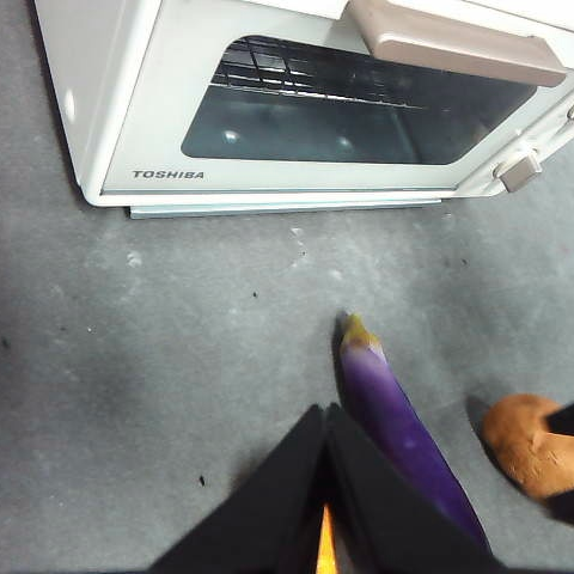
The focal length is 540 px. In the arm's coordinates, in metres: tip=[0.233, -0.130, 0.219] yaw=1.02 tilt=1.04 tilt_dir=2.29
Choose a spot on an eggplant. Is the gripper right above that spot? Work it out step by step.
Eggplant: pixel (395, 411)
Where the gripper would land: (145, 555)
Offset right in the image: about 0.128 m
Offset up in the image: about 0.082 m
Image right, in the arm's axes = (cos(yaw), sin(yaw)) = (cos(1.02), sin(1.02)) = (0.523, 0.852)
Image up, in the arm's axes = (-sin(yaw), cos(yaw)) = (-0.852, 0.523)
Move = offset right * image right + offset up * image up = 0.128 * (0.523, 0.852) + 0.082 * (-0.852, 0.523) = (-0.003, 0.152) m
New position = tip + move = (0.233, -0.130) + (-0.003, 0.152) = (0.230, 0.022) m
Length of the move = sqrt((-0.003)^2 + 0.152^2) = 0.152 m
Lined up (within 0.02 m)? 0.152 >= 0.02, so no
